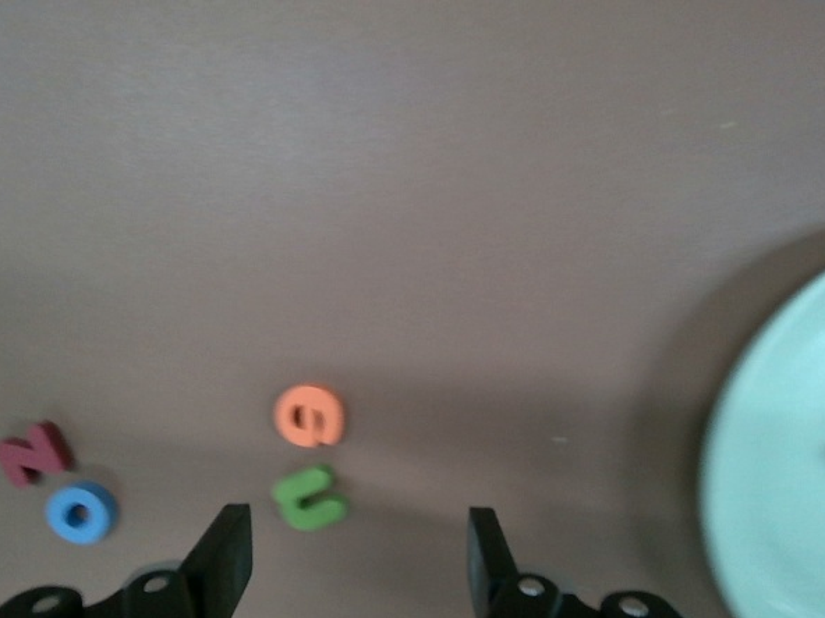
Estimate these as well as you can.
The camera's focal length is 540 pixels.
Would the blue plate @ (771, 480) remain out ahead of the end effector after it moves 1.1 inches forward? Yes.
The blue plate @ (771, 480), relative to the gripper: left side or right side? Right.
